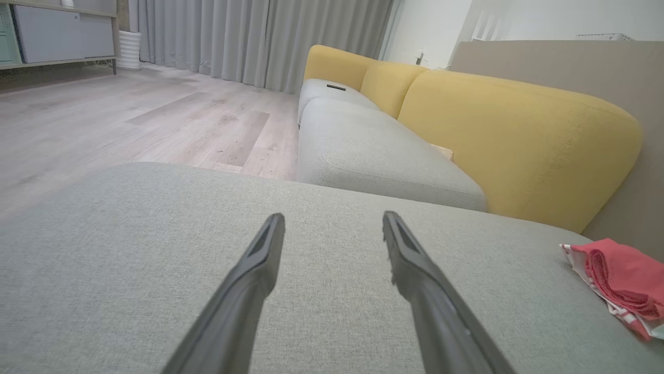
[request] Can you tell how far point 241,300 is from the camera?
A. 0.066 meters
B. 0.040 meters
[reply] A.
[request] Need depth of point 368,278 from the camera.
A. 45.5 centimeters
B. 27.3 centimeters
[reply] B.
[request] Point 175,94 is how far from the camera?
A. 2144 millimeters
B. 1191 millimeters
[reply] A.
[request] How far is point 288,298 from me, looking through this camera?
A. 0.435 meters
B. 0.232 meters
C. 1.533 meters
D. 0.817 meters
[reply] B.
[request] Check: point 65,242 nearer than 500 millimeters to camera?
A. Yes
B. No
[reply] A.
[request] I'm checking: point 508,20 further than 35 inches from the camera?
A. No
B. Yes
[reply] B.
